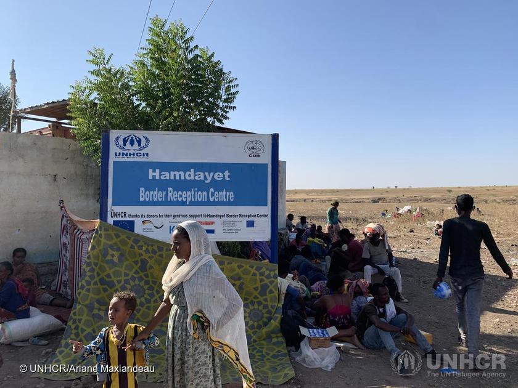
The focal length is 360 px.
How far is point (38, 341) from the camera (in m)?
4.59
